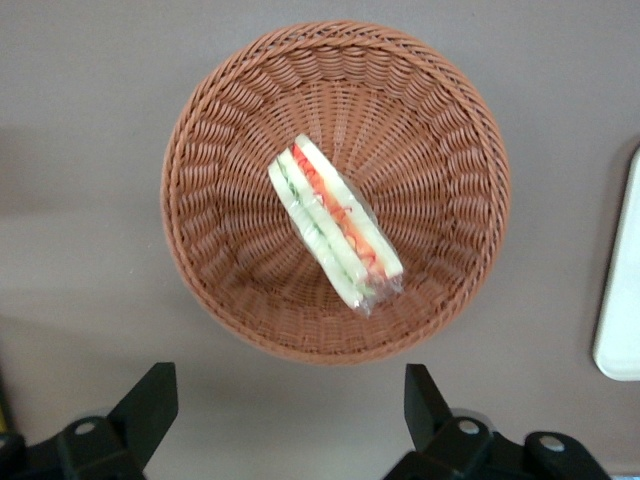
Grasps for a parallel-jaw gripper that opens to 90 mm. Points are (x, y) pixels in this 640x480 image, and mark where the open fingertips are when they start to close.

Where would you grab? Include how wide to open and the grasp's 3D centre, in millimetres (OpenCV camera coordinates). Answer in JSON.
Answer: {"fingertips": [[312, 274], [388, 214]], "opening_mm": 73, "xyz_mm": [20, 0, 290]}

